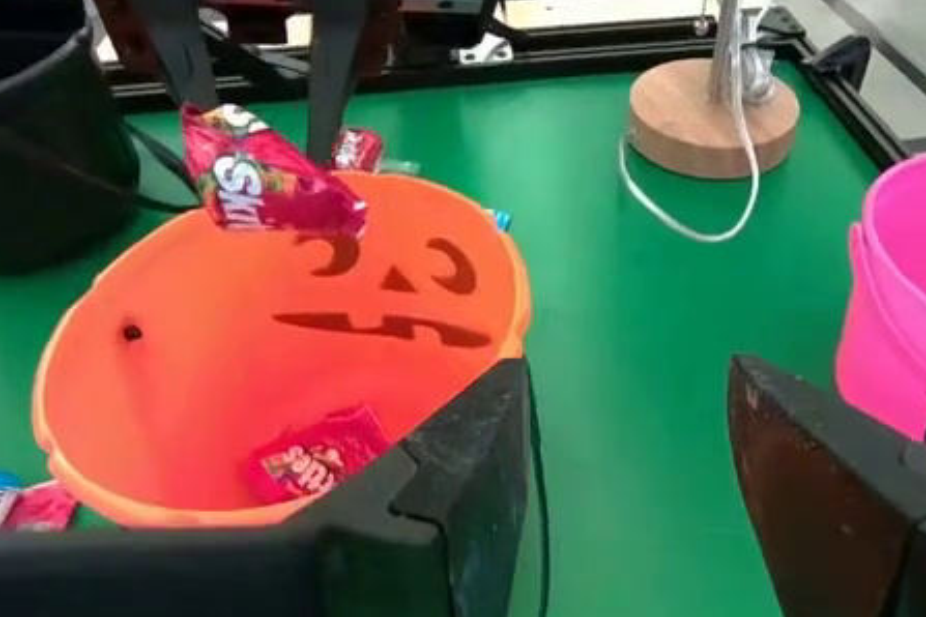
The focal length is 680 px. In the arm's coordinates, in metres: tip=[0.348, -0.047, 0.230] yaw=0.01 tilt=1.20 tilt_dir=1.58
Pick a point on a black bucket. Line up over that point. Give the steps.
Black bucket: pixel (17, 152)
Where the gripper would land: below the picture
Offset right in the picture ≈ -0.331 m
Offset up in the picture ≈ 0.273 m
Picture right, in the arm's axes = (cos(yaw), sin(yaw)) = (cos(0.01), sin(0.01)) = (1.000, 0.010)
Picture up, in the arm's axes = (-sin(yaw), cos(yaw)) = (-0.010, 1.000)
Move = offset right · picture right + offset up · picture up = -0.331 · (1.000, 0.010) + 0.273 · (-0.010, 1.000) = (-0.334, 0.270) m
Goal = tip + move = (0.348, -0.047) + (-0.334, 0.270) = (0.014, 0.223) m
Distance to move = √((-0.334)² + 0.270²) = 0.429 m
Lined up already (within 0.02 m)? 0.429 ≥ 0.02, so no
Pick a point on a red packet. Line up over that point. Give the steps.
Red packet: pixel (266, 191)
Where the gripper would land: below the picture
Offset right in the picture ≈ -0.106 m
Offset up in the picture ≈ 0.111 m
Picture right, in the arm's axes = (cos(yaw), sin(yaw)) = (cos(0.01), sin(0.01)) = (1.000, 0.010)
Picture up, in the arm's axes = (-sin(yaw), cos(yaw)) = (-0.010, 1.000)
Move = offset right · picture right + offset up · picture up = -0.106 · (1.000, 0.010) + 0.111 · (-0.010, 1.000) = (-0.107, 0.110) m
Goal = tip + move = (0.348, -0.047) + (-0.107, 0.110) = (0.241, 0.063) m
Distance to move = √((-0.107)² + 0.110²) = 0.153 m
Lined up already (within 0.02 m)? 0.153 ≥ 0.02, so no
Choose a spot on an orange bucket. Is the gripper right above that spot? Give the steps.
Orange bucket: pixel (239, 332)
Where the gripper would land: below the picture
Offset right in the picture ≈ -0.172 m
Offset up in the picture ≈ 0.163 m
Picture right, in the arm's axes = (cos(yaw), sin(yaw)) = (cos(0.01), sin(0.01)) = (1.000, 0.010)
Picture up, in the arm's axes = (-sin(yaw), cos(yaw)) = (-0.010, 1.000)
Move = offset right · picture right + offset up · picture up = -0.172 · (1.000, 0.010) + 0.163 · (-0.010, 1.000) = (-0.174, 0.161) m
Goal = tip + move = (0.348, -0.047) + (-0.174, 0.161) = (0.174, 0.114) m
Distance to move = √((-0.174)² + 0.161²) = 0.237 m
Lined up (within 0.02 m)? 0.237 ≥ 0.02, so no
